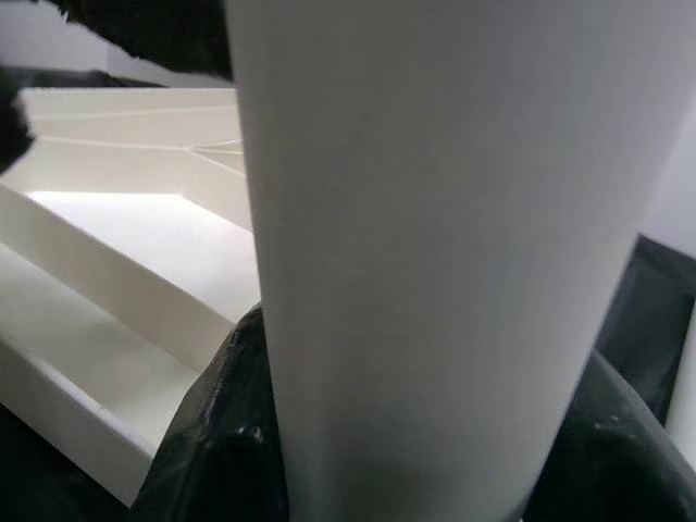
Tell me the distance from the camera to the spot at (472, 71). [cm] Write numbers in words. Four centimetres.
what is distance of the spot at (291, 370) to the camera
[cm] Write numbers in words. Six centimetres.
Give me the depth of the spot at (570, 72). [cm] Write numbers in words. Four centimetres.
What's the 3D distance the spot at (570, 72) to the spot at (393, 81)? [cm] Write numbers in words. Two centimetres.
